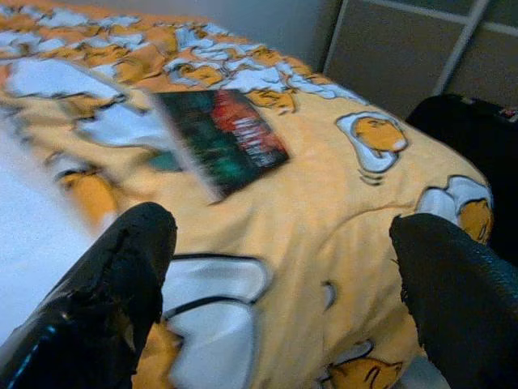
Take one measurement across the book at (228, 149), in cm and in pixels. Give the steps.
Actual span ≈ 13.2 cm
Edge pixels: (194, 91), (248, 182)
Apparent span = √((248 − 194)² + (182 − 91)²) = 106 px
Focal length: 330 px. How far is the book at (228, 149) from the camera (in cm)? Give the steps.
Depth = focal length × actual span ÷ apparent span = 330 × 13.2 ÷ 106 = 41.1 cm
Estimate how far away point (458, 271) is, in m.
0.07
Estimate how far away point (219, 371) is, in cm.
26.5
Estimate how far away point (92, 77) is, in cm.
47.0
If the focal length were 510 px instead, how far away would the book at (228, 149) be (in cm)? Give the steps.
Depth = focal length × actual span ÷ apparent span = 510 × 13.2 ÷ 106 = 63.5 cm
